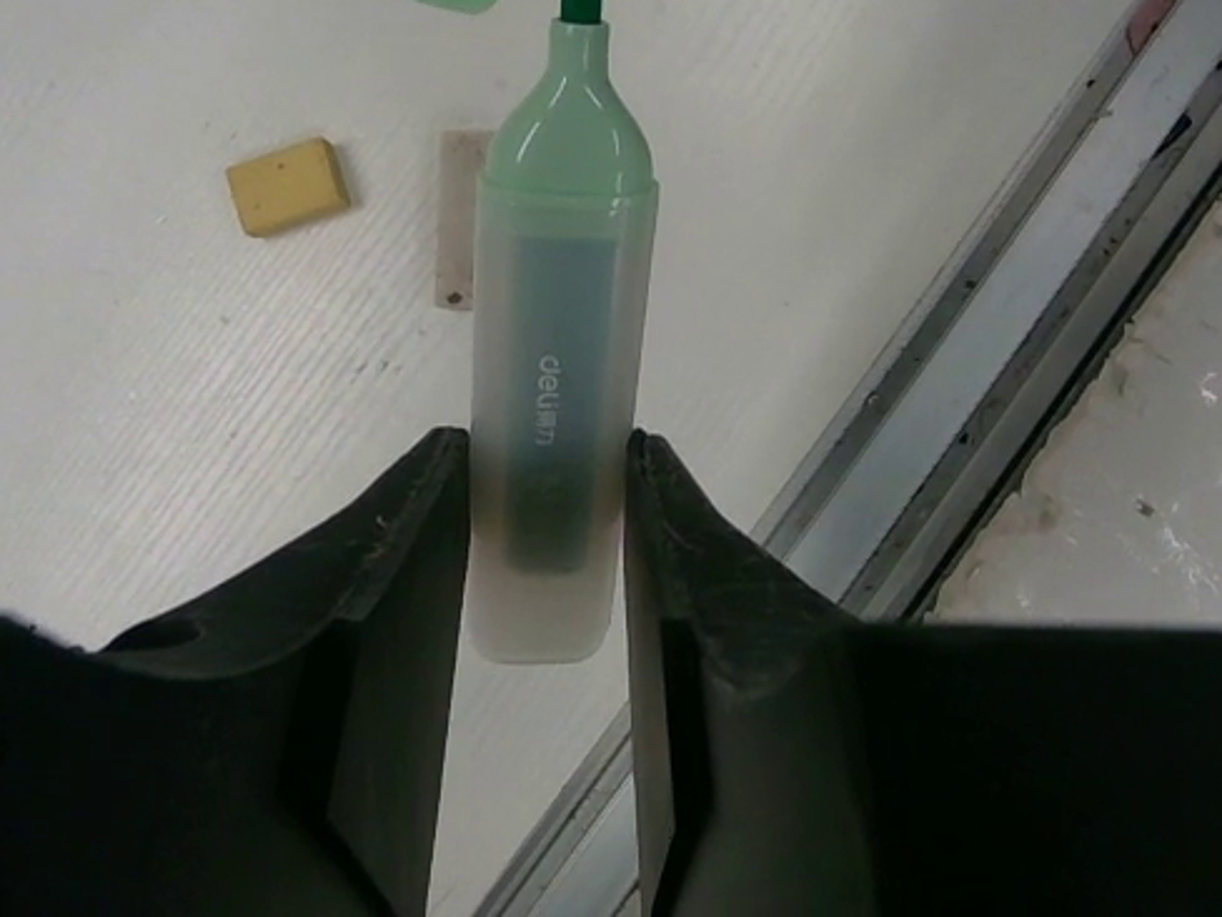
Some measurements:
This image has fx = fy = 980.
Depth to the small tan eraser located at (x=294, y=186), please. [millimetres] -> Looks like 299 mm.
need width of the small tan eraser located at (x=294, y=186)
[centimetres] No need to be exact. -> The small tan eraser located at (x=294, y=186): about 2 cm.
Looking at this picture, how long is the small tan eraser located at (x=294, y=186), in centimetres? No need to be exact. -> Roughly 3 cm.
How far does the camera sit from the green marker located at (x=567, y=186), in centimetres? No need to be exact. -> 12 cm from the camera.
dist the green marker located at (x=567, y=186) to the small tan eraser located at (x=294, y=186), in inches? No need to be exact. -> Looks like 8 in.
